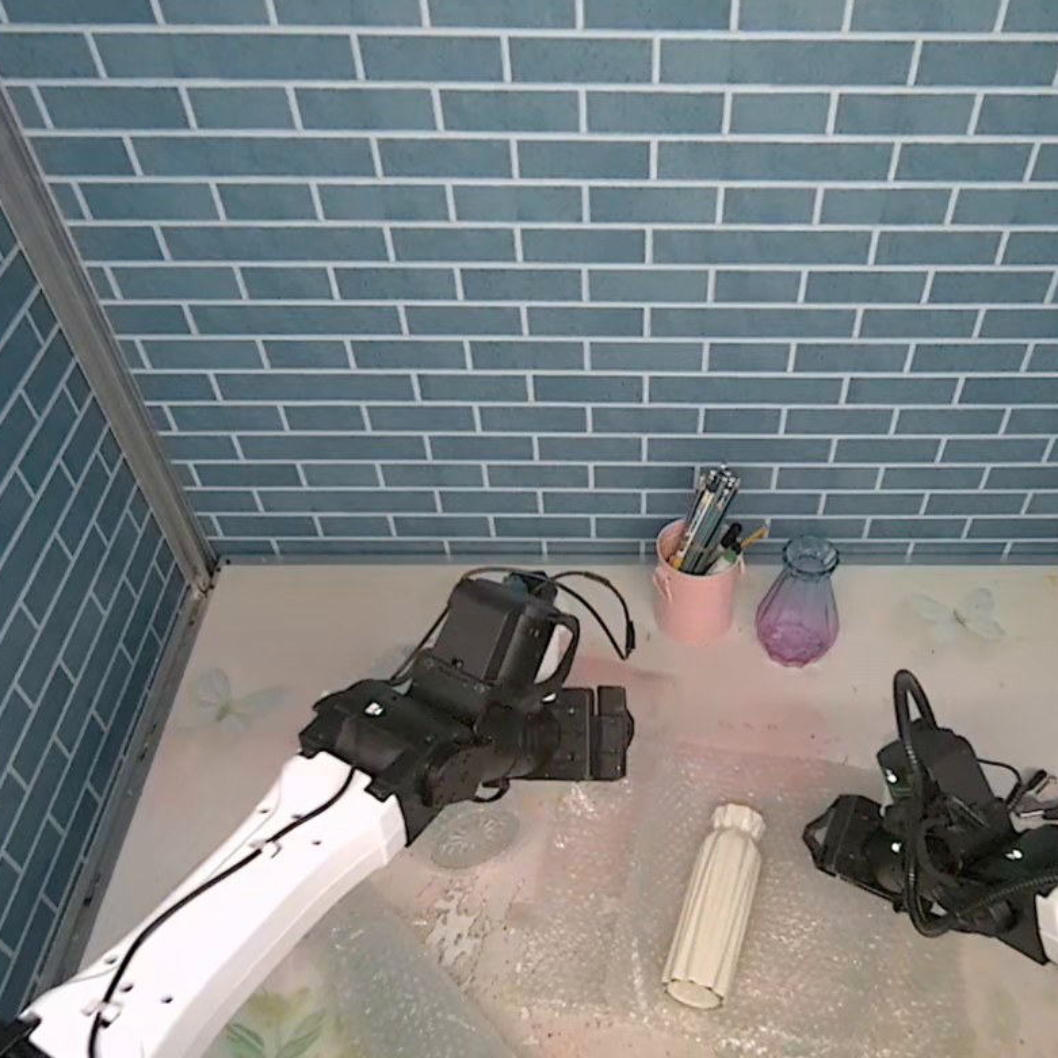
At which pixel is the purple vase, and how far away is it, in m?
(797, 612), 1.072 m
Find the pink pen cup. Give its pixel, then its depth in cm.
(698, 607), 109.7 cm
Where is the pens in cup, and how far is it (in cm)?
(711, 541), 110.1 cm
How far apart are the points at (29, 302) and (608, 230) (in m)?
0.55
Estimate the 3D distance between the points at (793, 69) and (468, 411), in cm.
47.4
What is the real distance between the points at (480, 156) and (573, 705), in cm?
52.8
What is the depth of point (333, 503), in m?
1.21
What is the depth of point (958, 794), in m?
0.68
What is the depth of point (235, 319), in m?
1.01
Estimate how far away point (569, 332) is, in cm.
103.1
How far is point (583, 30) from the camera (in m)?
0.81
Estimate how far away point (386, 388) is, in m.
1.08
